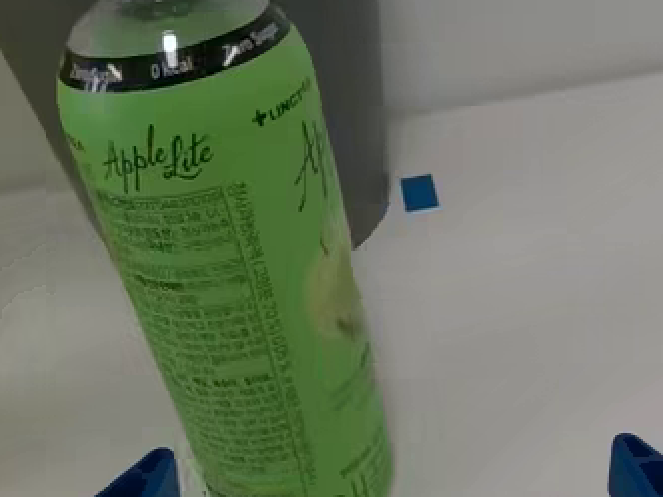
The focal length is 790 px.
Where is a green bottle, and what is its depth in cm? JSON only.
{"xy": [203, 143], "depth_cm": 17.2}
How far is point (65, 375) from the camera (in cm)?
34.9
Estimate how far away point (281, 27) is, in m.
0.184
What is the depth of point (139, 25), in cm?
16.9
